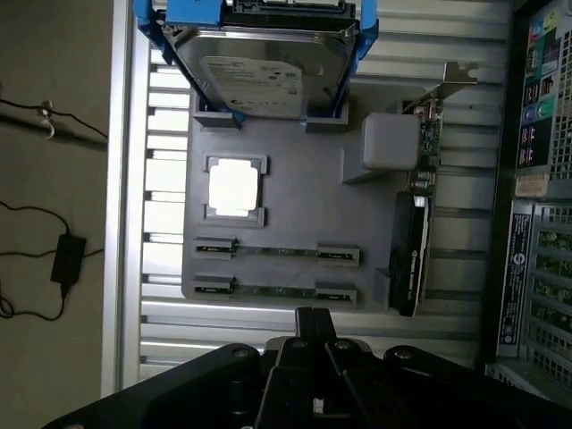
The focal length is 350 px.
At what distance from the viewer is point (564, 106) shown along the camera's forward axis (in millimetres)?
257

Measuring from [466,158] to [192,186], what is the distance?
10.13 inches

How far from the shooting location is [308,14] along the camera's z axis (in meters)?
0.17

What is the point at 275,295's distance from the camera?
0.33 m

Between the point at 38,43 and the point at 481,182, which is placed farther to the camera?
the point at 38,43

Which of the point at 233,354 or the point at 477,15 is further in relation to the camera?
the point at 477,15

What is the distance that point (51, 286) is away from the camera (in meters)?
1.23

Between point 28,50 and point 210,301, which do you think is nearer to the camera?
point 210,301

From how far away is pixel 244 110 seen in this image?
0.30 metres

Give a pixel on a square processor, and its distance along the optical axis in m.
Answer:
[234, 188], 0.311 m

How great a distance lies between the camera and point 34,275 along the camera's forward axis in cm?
123.1

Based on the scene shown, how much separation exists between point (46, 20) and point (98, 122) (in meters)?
0.40

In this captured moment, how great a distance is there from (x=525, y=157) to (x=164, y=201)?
32.4 cm

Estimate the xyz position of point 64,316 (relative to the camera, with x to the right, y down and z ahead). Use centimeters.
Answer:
(-78.2, 34.9, 123.6)

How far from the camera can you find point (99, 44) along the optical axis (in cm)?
119.6

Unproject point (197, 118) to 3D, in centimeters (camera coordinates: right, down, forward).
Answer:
(-7.2, -8.3, 28.9)

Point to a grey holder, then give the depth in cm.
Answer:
[295, 206], 32.3 cm

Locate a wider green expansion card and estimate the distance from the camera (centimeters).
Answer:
[413,251], 25.0 centimeters

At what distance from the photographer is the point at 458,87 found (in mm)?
207

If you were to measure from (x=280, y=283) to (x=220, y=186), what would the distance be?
0.10 metres
